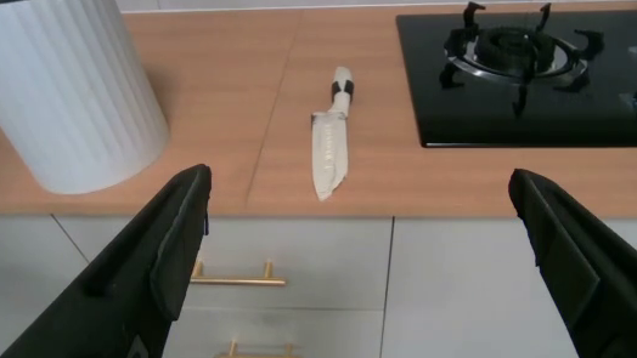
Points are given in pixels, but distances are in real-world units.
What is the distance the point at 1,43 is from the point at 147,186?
0.613 feet

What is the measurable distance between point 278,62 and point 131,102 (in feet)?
1.014

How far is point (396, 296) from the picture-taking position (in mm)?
613

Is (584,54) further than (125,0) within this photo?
No

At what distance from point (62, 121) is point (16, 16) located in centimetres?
9.9

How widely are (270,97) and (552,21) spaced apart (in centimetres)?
60.0

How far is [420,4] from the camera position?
0.891 meters

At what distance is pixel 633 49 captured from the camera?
2.193 ft

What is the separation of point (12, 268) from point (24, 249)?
6.9 cm

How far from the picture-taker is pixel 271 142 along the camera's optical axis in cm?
52.2

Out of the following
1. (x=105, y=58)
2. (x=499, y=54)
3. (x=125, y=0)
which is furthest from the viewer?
(x=125, y=0)

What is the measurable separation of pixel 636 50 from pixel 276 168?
660mm

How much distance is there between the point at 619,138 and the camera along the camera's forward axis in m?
0.496

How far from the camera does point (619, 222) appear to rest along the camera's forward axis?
419 millimetres

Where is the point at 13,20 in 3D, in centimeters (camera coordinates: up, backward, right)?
(13.0, -33.5, -24.7)

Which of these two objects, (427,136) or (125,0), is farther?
(125,0)

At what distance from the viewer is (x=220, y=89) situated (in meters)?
0.630

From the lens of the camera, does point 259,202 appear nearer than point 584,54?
Yes

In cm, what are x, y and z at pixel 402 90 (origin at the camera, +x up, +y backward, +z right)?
(13.5, -60.6, 13.0)

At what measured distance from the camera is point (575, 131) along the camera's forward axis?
51.0cm

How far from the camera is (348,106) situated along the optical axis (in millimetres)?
554

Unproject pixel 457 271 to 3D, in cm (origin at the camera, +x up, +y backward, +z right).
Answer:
(-13.3, -55.7, 20.0)

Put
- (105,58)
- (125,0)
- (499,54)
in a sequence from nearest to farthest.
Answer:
1. (105,58)
2. (499,54)
3. (125,0)
